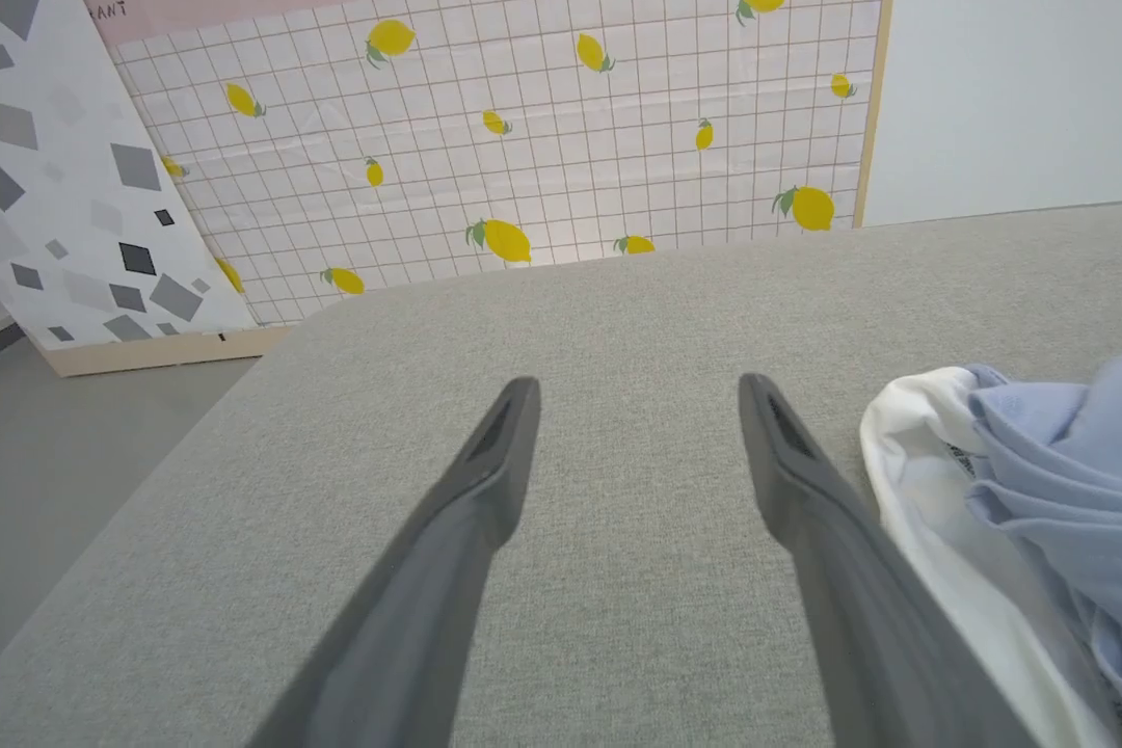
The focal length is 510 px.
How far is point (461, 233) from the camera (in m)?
0.966
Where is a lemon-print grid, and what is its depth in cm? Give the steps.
Position in the image: (594, 175)
Edge pixels: (178, 186), (871, 68)
Size in pixels = √((871 - 178)² + (186 - 68)²) = 703 px
True size ≈ 124.0 cm
Depth = focal length × true size / size in pixels = 510 × 124.0 / 703 = 90.0 cm
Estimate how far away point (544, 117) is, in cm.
85.7
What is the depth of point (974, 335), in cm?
29.9
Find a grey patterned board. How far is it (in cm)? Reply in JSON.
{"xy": [175, 297], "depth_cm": 102.4}
